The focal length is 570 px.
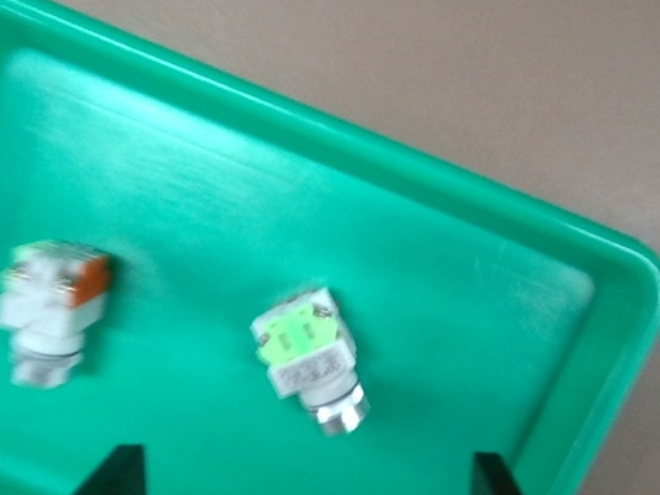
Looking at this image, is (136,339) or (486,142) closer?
(486,142)

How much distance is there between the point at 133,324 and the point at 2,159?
0.321 ft

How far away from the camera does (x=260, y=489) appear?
291 millimetres

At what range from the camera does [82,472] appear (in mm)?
294

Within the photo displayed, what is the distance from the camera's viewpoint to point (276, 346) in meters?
0.248

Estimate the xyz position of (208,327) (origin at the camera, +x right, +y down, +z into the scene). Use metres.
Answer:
(-0.060, 0.040, 0.279)

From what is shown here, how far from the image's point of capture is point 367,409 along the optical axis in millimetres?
276

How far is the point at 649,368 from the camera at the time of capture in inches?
10.78

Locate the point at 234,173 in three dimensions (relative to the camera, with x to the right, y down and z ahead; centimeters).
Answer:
(-4.4, -3.4, 26.6)

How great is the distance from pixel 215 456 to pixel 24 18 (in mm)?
218

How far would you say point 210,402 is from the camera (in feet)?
0.934

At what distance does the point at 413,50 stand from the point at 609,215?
0.119 m

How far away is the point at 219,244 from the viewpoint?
10.70 inches

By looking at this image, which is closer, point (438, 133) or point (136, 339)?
point (438, 133)

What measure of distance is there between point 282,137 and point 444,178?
0.241ft

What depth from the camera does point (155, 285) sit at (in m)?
0.276

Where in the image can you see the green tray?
(486,338)

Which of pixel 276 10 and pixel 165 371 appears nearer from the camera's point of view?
pixel 276 10
